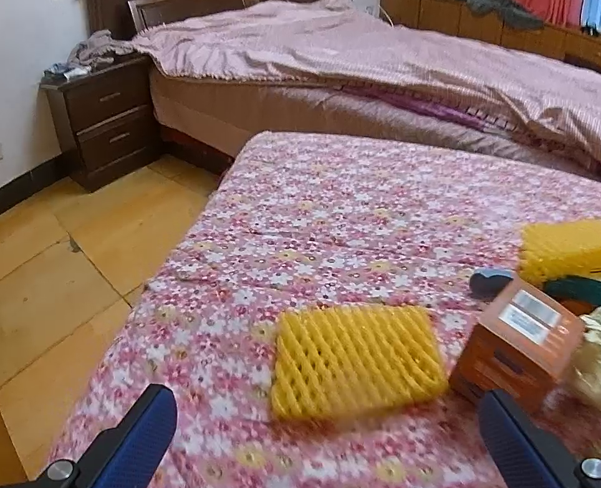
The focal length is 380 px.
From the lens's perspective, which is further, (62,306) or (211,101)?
(211,101)

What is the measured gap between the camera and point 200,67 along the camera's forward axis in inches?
51.61

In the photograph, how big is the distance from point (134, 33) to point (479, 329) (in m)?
2.002

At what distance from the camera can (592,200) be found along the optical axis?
329 mm

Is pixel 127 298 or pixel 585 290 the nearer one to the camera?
pixel 585 290

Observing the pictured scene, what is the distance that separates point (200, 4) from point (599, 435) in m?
2.262

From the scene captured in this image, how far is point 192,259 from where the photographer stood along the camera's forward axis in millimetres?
253

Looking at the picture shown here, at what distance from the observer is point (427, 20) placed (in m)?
2.784

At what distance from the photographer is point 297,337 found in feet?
0.589

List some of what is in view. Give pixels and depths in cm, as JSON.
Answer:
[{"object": "dark two-drawer nightstand", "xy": [104, 119], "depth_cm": 141.7}, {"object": "tan tiled floor", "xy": [85, 268], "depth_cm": 112.0}]

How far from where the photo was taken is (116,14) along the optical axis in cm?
148.5

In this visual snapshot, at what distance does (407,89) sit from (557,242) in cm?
79.1

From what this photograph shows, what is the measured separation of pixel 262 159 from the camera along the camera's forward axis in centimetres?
37.7

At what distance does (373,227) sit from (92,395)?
0.716 ft

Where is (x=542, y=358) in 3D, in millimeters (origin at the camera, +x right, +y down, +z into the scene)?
(96, 44, 125)

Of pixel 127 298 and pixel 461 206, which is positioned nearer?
pixel 461 206

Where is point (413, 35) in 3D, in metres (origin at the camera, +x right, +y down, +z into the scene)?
(0.608, -1.199, 1.877)

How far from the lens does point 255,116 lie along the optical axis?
1.178 m
